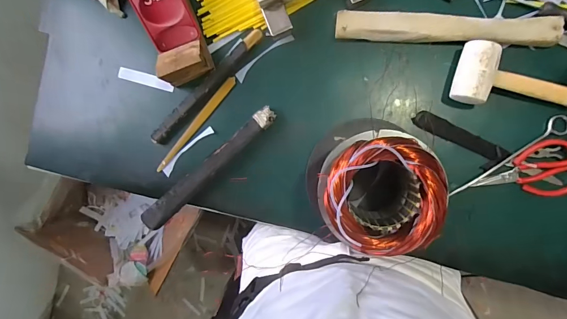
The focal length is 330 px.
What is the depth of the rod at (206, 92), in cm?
58.8
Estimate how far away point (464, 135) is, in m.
0.533
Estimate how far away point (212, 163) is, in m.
0.565
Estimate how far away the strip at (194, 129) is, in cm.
60.0
